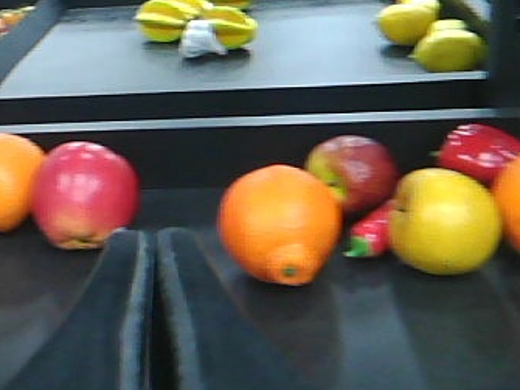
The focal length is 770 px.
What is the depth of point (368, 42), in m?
1.209
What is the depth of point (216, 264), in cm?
65.4
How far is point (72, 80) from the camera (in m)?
1.175
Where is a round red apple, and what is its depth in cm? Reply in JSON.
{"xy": [79, 191], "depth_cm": 65.5}
